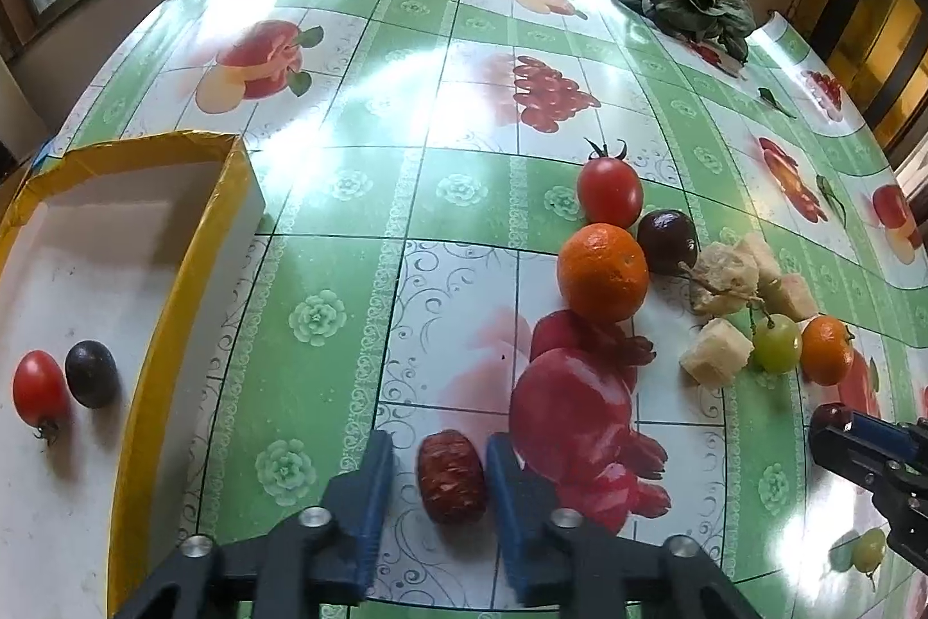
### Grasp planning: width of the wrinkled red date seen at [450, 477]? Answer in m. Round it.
About 0.02 m

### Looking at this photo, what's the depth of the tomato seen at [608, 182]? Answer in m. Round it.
About 0.14 m

